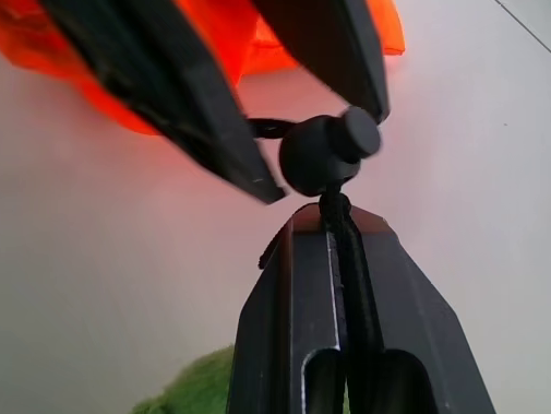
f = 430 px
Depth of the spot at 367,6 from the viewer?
approximately 9.6 cm
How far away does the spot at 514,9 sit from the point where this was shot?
approximately 28.7 cm
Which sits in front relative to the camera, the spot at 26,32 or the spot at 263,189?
the spot at 263,189
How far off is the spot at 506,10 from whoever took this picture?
approximately 28.5 cm
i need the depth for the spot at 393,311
approximately 6.1 cm
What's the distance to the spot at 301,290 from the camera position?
approximately 6.4 cm
